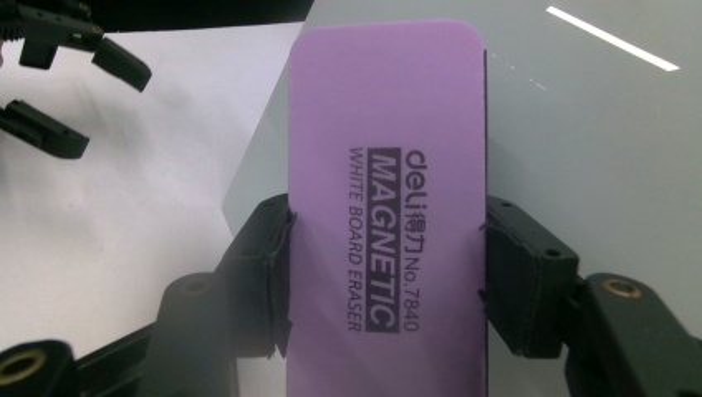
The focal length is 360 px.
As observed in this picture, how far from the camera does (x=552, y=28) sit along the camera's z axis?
12.4 cm

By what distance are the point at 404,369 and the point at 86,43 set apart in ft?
1.041

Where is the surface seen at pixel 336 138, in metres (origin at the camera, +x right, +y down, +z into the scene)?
(-0.003, -0.014, 0.083)

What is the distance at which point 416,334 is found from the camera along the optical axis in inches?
3.12

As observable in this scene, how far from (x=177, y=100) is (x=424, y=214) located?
1.142ft

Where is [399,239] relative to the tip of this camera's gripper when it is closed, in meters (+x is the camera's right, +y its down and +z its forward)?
(0.002, 0.003, -0.032)

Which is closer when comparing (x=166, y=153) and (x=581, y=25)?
(x=581, y=25)

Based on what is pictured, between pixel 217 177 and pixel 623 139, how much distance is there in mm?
272

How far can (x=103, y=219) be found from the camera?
255 millimetres

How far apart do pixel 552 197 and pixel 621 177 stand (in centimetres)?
2.0

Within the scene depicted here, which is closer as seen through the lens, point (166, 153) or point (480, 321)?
point (480, 321)

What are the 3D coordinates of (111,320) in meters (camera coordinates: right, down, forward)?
(-0.142, 0.073, 0.212)

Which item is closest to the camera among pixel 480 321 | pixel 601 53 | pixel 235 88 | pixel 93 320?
pixel 480 321

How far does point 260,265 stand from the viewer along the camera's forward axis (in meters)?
0.067

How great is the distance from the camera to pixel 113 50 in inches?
10.74

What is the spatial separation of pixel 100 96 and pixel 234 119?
124 mm

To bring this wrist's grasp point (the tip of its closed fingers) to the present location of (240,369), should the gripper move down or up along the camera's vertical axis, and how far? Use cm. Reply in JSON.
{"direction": "down", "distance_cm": 9.3}

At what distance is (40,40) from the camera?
0.804 ft

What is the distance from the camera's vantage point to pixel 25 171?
0.877ft

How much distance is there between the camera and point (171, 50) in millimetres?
409

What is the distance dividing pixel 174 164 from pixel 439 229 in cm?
27.9

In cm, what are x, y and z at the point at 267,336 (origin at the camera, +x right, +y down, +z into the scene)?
(-1.6, 2.7, 7.0)

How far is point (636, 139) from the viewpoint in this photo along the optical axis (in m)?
0.109

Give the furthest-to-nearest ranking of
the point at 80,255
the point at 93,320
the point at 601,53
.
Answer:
the point at 80,255 → the point at 93,320 → the point at 601,53

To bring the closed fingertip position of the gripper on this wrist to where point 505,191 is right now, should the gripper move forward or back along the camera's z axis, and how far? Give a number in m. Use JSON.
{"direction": "forward", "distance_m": 0.019}

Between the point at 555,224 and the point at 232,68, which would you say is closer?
the point at 555,224

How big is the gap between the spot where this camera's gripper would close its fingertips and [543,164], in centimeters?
6.3
